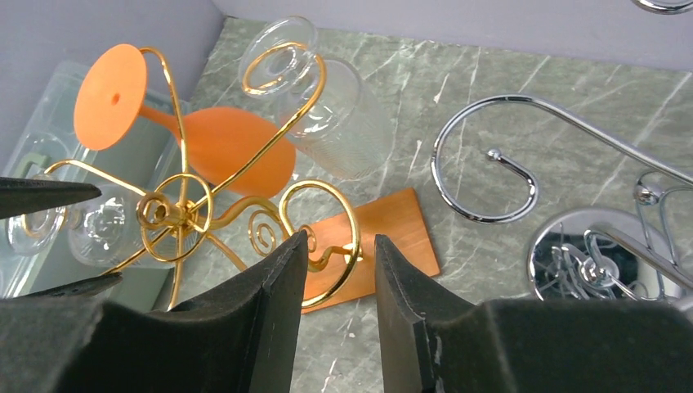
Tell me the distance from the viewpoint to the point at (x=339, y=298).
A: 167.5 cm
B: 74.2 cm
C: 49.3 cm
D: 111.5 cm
C

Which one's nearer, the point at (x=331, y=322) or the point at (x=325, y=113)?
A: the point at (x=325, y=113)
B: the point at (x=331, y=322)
A

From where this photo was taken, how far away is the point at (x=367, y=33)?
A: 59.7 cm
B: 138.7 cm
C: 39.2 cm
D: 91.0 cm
A

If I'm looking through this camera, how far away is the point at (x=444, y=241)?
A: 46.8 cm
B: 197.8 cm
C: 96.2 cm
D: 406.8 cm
A

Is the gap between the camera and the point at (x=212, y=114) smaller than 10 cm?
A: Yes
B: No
B

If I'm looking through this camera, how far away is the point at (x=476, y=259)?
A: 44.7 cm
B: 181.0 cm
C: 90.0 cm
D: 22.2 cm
A

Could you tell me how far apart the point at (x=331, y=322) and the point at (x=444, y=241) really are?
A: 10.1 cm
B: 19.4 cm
B

